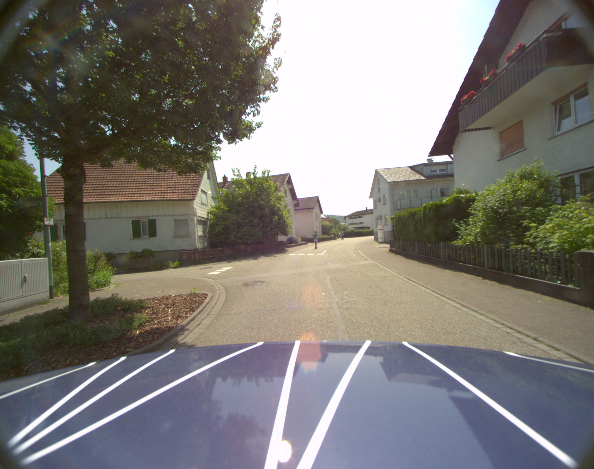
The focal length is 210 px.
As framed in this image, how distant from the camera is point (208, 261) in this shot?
14080mm

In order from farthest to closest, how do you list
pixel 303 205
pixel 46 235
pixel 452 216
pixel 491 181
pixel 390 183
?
pixel 303 205 > pixel 390 183 > pixel 491 181 > pixel 452 216 > pixel 46 235

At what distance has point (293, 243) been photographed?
1077 inches

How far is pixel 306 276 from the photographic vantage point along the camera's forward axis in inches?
327

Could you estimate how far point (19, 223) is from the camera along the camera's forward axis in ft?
20.7

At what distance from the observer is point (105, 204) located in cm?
1462

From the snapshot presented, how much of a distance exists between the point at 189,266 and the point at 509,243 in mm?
15128

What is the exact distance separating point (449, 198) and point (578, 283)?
576 centimetres

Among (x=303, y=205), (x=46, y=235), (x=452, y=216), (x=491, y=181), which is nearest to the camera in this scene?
(x=46, y=235)

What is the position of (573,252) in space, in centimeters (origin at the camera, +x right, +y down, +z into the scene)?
(556, 31, 422)

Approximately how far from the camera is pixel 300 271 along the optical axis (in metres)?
9.56

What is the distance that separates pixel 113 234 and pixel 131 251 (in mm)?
1803

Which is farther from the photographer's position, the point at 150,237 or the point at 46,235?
the point at 150,237

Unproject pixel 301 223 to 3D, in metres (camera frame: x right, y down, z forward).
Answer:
(0.76, -2.61, 41.83)

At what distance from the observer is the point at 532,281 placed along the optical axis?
15.0 ft

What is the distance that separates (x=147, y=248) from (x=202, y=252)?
375cm

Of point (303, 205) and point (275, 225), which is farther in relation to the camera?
point (303, 205)

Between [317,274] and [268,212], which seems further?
[268,212]

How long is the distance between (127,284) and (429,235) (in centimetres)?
1277

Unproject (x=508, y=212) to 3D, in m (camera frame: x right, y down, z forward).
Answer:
(5.87, -0.68, 5.82)

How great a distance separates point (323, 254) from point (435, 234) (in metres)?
9.66

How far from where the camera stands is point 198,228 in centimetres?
1683

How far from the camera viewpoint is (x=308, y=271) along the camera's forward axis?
9.60 meters
